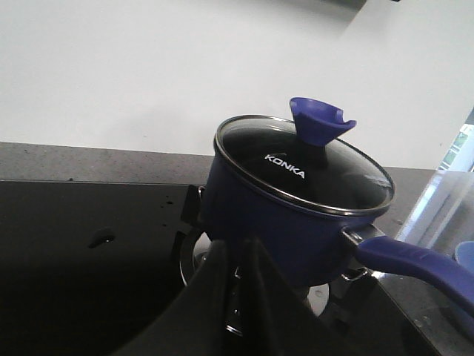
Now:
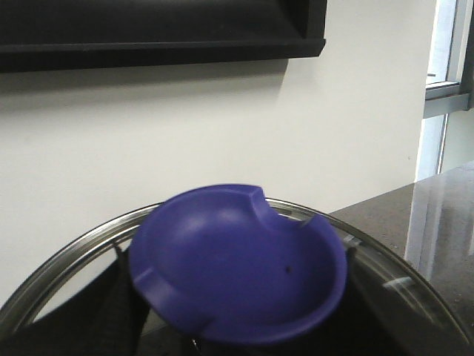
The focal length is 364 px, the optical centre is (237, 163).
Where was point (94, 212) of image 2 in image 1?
[146, 71]
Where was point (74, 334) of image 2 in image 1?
on the gripper
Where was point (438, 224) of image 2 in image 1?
[441, 207]
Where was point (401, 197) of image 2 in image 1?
[418, 176]
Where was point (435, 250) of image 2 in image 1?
[428, 224]
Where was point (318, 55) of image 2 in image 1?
[397, 0]
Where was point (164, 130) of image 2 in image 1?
[230, 21]
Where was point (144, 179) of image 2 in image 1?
[197, 59]
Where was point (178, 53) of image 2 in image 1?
out of view
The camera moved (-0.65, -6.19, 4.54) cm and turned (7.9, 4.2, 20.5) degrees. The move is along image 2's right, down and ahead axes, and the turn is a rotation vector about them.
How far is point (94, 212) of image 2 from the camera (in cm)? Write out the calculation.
Match in image 1: (146, 71)
Lens distortion: small
Without the rotation = (146, 71) rotated by (-7.9, -4.2, -20.5) degrees = (102, 163)
Disparity in y = 163 - 212 = -49 px
Pixels from centre = 163 - 163 = 0 px
Depth = (focal length · move down - pixels from centre · move ahead) / disparity = (364 · (-6.19) - 0 · 4.54) / (-49) = (-2253.16 - 0) / (-49) = -2253.16 / (-49) = 46.0 cm
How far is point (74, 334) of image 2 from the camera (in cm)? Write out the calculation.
Match in image 1: it moves with the camera, so can't triangulate
Estimated depth ≈ 7.7 cm
